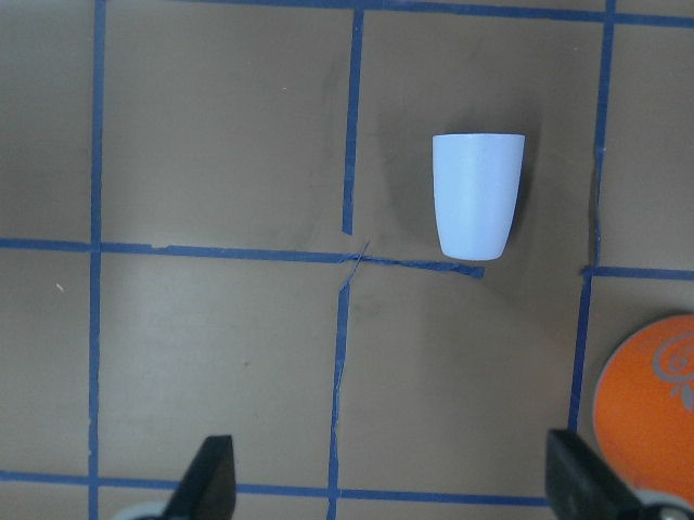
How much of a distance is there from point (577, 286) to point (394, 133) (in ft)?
0.764

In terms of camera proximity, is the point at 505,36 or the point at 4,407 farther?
the point at 4,407

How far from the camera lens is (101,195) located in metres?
0.485

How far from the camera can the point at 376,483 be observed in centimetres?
51.1

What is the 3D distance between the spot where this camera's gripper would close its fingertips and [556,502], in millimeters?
51

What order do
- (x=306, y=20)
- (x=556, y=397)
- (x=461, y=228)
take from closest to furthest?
(x=461, y=228) < (x=306, y=20) < (x=556, y=397)

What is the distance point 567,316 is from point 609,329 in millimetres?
44

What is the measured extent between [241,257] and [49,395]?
9.50 inches

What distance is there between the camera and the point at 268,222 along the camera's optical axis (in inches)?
19.19

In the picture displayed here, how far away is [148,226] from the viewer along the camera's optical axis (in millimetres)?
488

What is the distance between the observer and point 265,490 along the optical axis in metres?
0.512

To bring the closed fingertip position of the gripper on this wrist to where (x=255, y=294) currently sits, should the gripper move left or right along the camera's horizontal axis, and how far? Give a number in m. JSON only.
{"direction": "left", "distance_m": 0.103}

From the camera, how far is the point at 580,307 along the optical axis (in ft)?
1.622

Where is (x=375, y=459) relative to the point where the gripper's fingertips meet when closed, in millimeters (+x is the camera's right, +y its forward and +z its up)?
(15, 349, -143)

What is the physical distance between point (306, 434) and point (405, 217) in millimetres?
239

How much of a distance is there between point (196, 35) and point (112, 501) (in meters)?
0.471

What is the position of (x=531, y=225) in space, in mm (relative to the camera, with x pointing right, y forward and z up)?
(178, 488, 35)

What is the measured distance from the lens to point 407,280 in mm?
493

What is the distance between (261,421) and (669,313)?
1.373ft

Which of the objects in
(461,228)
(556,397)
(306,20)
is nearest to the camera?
(461,228)

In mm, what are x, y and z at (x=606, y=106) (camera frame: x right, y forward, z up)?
(245, 477, 147)

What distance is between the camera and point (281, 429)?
1.662 feet

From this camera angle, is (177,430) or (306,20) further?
(177,430)

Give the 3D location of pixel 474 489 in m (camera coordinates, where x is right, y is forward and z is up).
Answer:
(0.128, 0.512, -0.232)

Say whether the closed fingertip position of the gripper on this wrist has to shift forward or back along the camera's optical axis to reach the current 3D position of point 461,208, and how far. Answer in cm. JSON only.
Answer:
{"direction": "forward", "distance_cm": 26.7}

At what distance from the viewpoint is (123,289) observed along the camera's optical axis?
49.4cm

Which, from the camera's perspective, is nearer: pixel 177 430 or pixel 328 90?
pixel 328 90
